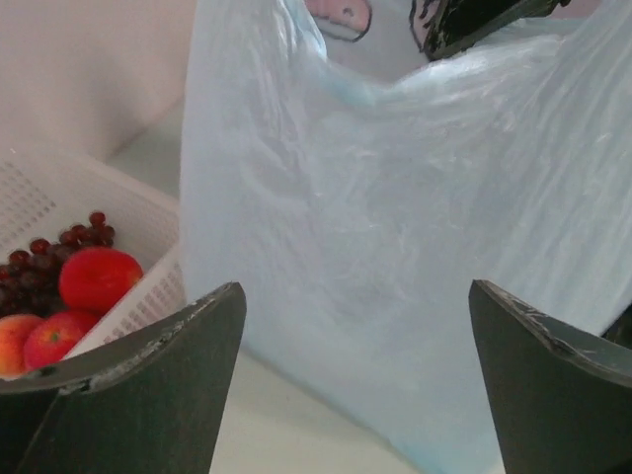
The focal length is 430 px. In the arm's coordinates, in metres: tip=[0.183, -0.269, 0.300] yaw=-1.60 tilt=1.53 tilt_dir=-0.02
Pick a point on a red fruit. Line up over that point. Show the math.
Red fruit: pixel (100, 272)
Where the gripper would land: (397, 460)
Gap right in the picture ≈ -0.306 m
Gap up in the picture ≈ 0.175 m
Picture right, in the arm's axes = (cos(yaw), sin(yaw)) = (cos(-1.60), sin(-1.60)) = (-0.029, -1.000)
Picture up, in the arm's axes = (-sin(yaw), cos(yaw)) = (1.000, -0.029)
Move = gap right · picture right + gap up · picture up = -0.306 · (-0.029, -1.000) + 0.175 · (1.000, -0.029) = (0.184, 0.301) m
New position = tip + move = (0.183, -0.269) + (0.184, 0.301) = (0.367, 0.032) m
Distance to move = √(0.184² + 0.301²) = 0.353 m
Lined up before moving (within 0.02 m)? 0.353 ≥ 0.02, so no
